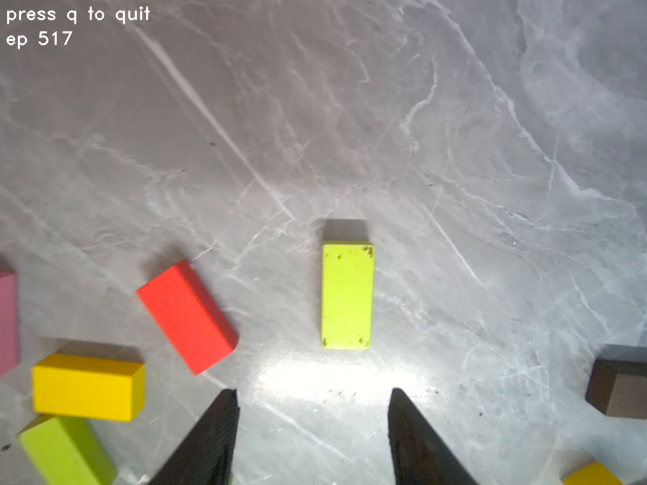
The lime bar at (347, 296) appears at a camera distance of 16.4 centimetres.
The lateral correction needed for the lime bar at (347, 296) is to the right.
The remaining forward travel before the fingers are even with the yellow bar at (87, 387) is 5.9 centimetres.
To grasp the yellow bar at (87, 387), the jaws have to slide left.
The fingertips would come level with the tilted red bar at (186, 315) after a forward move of 7.2 centimetres.
